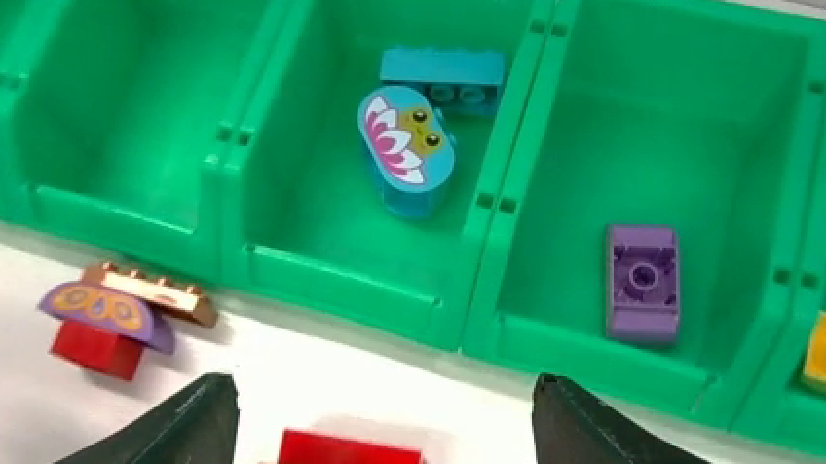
Straight-line distance, gripper fingertips to the purple brick @ (645, 266)? Answer: 0.246 m
In the approach direction, what's the distance between the fingertips and the green tray @ (675, 106)? Answer: 0.253 m
The green tray @ (675, 106), left or right of the fingertips, and how much? Answer: right by 0.153 m
